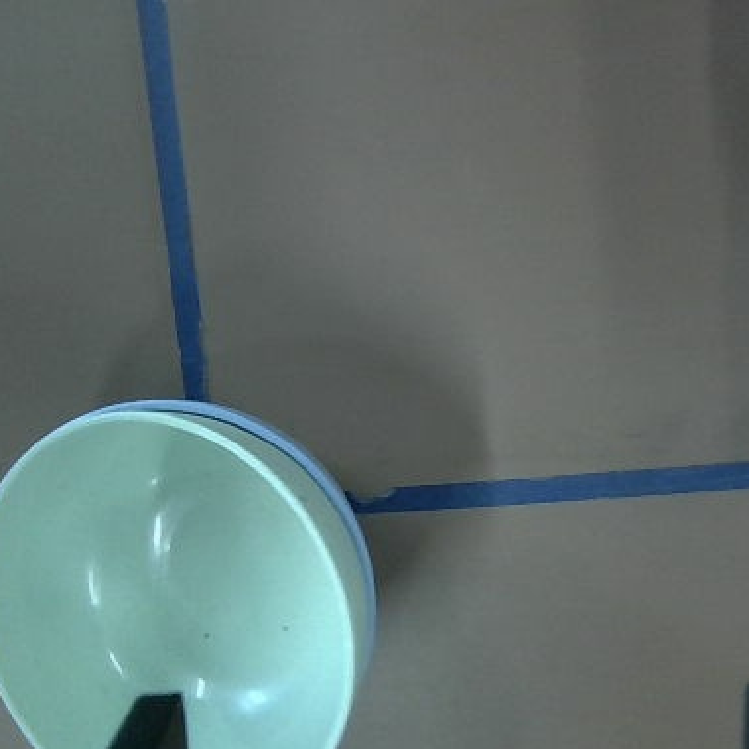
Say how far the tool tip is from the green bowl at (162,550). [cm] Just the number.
23.6

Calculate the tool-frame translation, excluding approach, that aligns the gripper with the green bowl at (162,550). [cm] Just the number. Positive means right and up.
(-10.6, -3.5)

